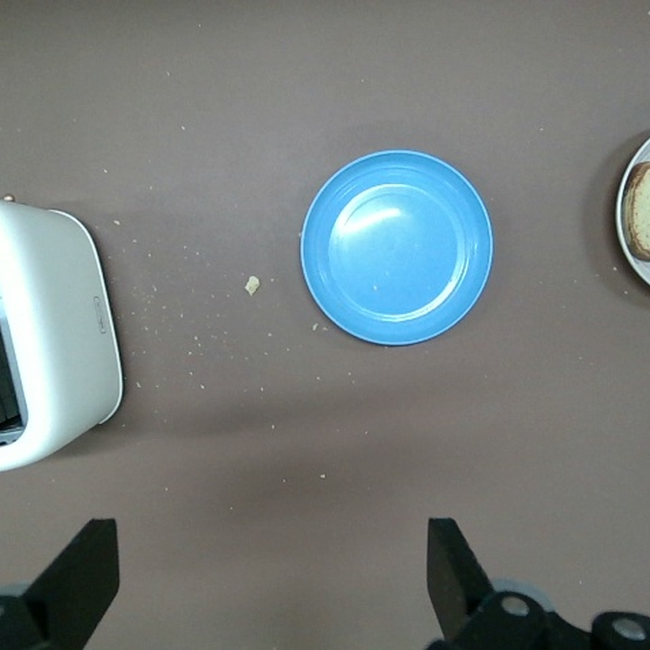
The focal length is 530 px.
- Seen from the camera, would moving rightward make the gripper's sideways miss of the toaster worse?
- Yes.
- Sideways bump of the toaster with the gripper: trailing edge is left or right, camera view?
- Right.
